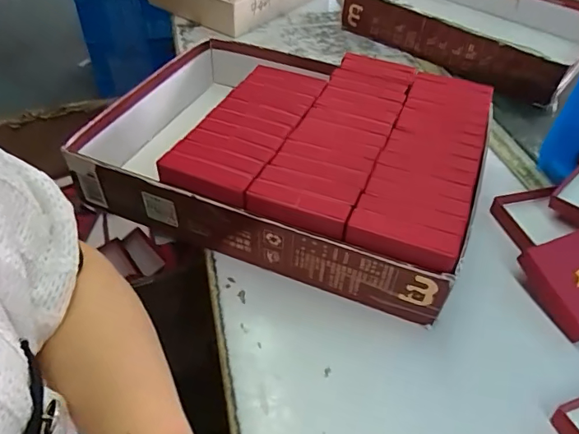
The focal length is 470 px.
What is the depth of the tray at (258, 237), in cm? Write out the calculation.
Endpoints: (61, 147), (452, 284)
Real span ≈ 47.9 cm
Apparent span = √((452 - 61)² + (284 - 147)²) = 414 px
Depth = focal length · real span / apparent span = 470 · 47.9 / 414 = 54.4 cm
